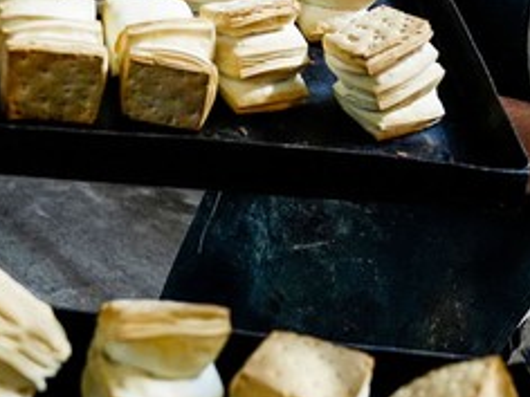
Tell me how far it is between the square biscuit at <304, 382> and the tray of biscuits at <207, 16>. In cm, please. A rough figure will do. 36 cm.
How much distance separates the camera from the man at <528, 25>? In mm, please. 1157 mm.
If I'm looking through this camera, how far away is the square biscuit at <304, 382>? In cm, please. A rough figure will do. 54 cm.
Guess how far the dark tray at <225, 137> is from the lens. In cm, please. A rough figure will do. 74 cm.
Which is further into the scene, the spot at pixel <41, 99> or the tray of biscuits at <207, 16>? The tray of biscuits at <207, 16>.
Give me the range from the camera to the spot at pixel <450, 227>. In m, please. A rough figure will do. 1.12 m.
